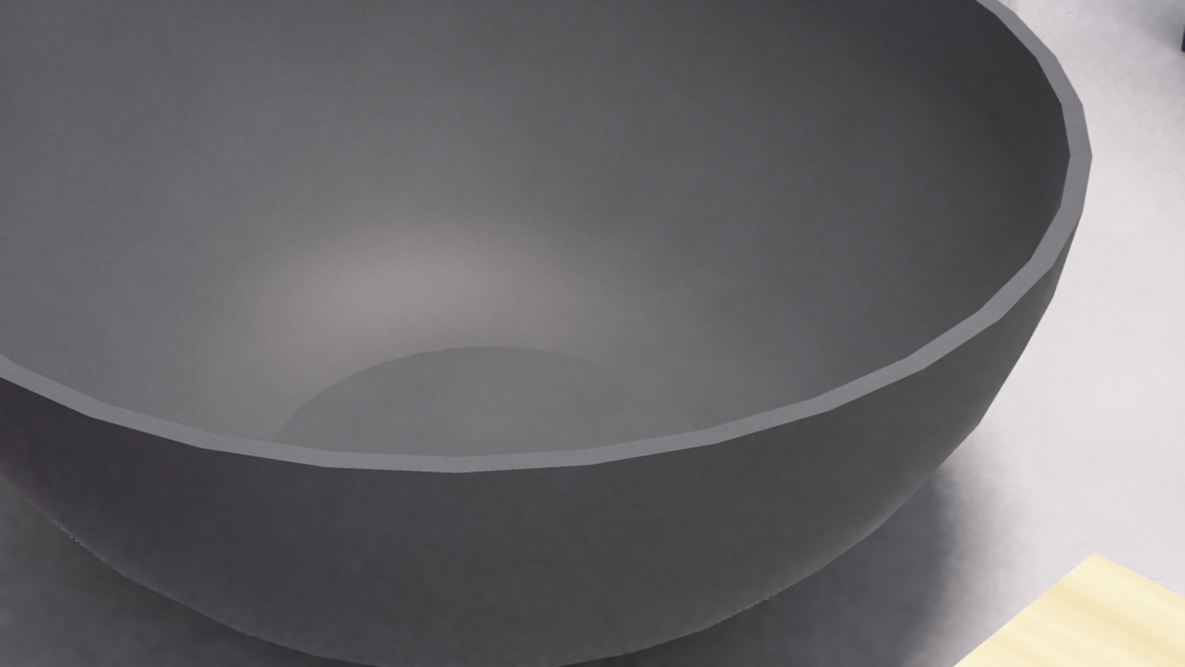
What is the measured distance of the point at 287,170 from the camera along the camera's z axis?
0.428 metres

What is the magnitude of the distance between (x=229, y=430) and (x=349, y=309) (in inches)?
1.44

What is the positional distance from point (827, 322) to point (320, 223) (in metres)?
0.089

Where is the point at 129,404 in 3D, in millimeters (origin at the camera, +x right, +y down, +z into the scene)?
(-72, 11, 391)

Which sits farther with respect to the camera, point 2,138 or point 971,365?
point 2,138

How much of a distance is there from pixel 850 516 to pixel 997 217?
0.075 meters

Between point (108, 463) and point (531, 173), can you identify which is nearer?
point (108, 463)

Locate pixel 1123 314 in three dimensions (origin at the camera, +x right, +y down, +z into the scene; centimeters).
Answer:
(9.2, -0.3, 43.7)

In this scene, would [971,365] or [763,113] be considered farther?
[763,113]

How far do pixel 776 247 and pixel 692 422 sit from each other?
3.5cm

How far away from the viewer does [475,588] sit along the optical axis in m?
0.302

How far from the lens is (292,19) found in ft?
1.402

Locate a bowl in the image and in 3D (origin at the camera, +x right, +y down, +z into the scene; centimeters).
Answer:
(510, 299), at (-1.4, -0.6, 42.9)

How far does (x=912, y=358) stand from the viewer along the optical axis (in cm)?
30.5

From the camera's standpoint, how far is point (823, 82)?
1.364 feet

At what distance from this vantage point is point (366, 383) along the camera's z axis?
412 mm

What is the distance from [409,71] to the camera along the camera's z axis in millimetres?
435

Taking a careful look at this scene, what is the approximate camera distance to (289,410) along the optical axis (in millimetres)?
406
